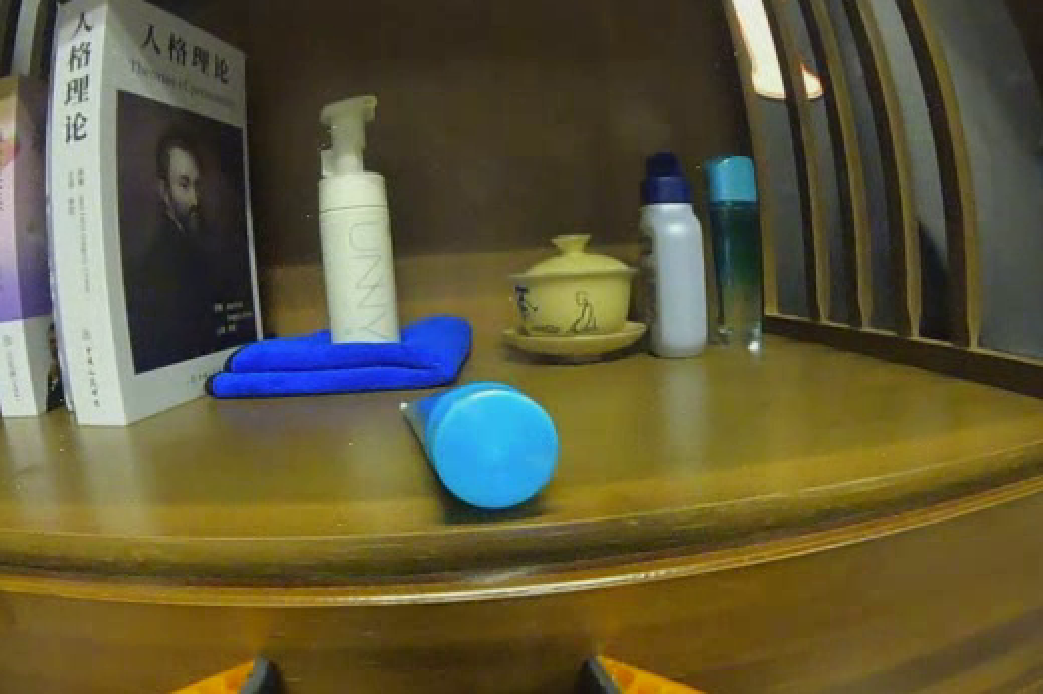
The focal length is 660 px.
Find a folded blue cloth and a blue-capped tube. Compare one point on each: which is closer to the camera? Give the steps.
Folded blue cloth: pixel (343, 360), depth ≈ 34.6 cm
Blue-capped tube: pixel (488, 442), depth ≈ 15.6 cm
Compare the depths: 15.6 < 34.6
Closer to the camera: blue-capped tube
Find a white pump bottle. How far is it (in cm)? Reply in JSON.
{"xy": [356, 235], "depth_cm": 38.2}
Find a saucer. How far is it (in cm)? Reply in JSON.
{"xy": [578, 350], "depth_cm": 37.1}
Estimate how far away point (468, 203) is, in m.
0.48
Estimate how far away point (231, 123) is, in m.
0.40
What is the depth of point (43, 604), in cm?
13.8
